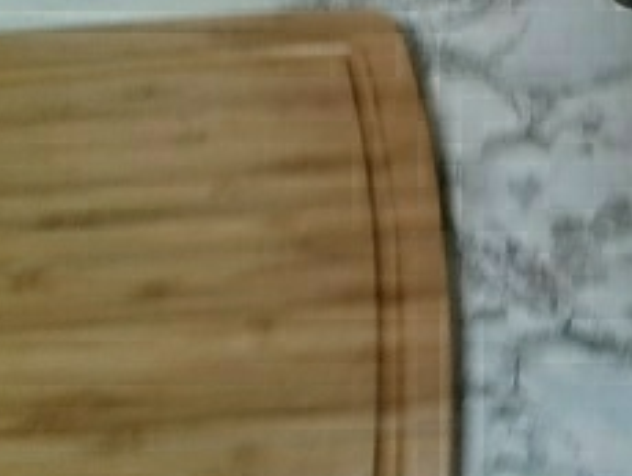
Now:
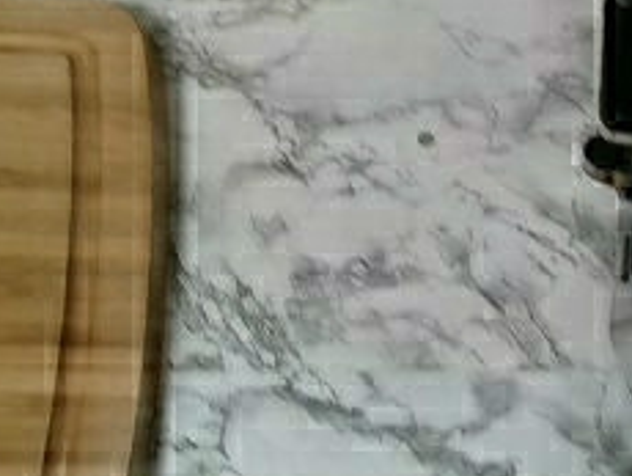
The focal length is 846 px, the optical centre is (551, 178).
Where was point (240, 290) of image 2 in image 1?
[509, 248]
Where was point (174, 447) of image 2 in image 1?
[477, 392]
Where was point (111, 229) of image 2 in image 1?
[402, 200]
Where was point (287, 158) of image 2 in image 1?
[528, 129]
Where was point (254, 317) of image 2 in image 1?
[525, 269]
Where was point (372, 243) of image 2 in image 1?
[615, 192]
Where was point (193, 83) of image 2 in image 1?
[442, 74]
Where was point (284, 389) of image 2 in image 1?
[562, 332]
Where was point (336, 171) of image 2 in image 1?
[573, 134]
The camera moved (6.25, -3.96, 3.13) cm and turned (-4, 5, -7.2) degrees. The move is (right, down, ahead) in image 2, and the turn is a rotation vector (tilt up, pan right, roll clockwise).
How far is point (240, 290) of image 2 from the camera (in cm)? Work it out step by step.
Same point in image 1: (509, 248)
Lens distortion: small
Without the rotation = (509, 248) rotated by (4, -5, 7.2) degrees = (430, 179)
Disparity in x = 430 - 240 = 190 px
Pixels from centre = 430 - 551 = -121 px
Depth = (focal length * move right - pixels from centre * move ahead) / disparity = (846 * 6.25 - (-121) * 3.13) / 190 = (5287.5 - (-378.73)) / 190 = 5666.23 / 190 = 29.8 cm
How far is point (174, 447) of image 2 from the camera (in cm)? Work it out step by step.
Same point in image 1: (477, 392)
Lens distortion: small
Without the rotation = (477, 392) rotated by (4, -5, 7.2) degrees = (381, 317)
Disparity in x = 381 - 174 = 207 px
Pixels from centre = 381 - 551 = -170 px
Depth = (focal length * move right - pixels from centre * move ahead) / disparity = (846 * 6.25 - (-170) * 3.13) / 207 = (5287.5 - (-532.1)) / 207 = 5819.6 / 207 = 28.1 cm
